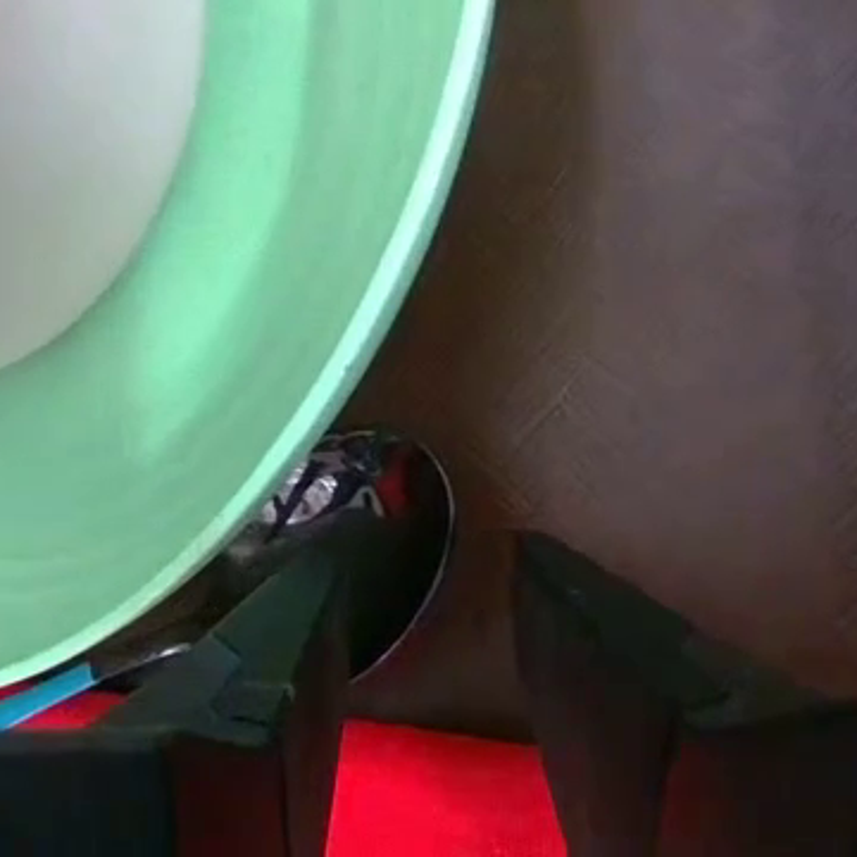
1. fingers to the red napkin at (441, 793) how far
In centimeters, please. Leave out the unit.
4.2
